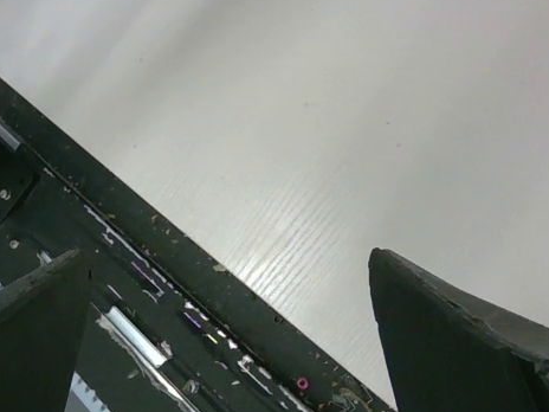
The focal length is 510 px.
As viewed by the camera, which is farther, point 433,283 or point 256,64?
point 256,64

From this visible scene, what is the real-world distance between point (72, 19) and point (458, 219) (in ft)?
1.456

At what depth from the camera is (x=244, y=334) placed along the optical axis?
1.375ft

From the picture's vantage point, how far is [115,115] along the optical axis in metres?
0.494

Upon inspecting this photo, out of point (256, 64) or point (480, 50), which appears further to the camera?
point (256, 64)

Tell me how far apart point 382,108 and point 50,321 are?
1.149 feet

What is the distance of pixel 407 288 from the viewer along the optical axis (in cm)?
12.1

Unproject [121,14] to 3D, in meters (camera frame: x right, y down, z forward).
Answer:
(-0.161, -0.201, 0.523)

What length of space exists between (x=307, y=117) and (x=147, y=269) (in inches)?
7.49

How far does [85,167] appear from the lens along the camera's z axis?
498 mm

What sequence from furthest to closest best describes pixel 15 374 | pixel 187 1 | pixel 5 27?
pixel 5 27
pixel 187 1
pixel 15 374

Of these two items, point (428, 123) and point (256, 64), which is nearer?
point (428, 123)

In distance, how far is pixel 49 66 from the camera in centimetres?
53.5

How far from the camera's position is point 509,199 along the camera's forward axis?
1.229 ft

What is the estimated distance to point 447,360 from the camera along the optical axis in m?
0.099

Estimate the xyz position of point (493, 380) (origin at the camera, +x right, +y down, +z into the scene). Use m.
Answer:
(0.034, 0.027, 0.082)

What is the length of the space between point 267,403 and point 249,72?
280 millimetres

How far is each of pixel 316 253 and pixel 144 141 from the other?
0.198 m

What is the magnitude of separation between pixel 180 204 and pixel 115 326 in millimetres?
120

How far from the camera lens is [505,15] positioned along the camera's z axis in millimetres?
408

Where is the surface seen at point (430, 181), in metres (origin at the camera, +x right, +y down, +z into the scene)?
(0.115, -0.018, 0.393)

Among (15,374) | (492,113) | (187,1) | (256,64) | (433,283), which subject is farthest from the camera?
(187,1)

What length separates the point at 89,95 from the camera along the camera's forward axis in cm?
51.0
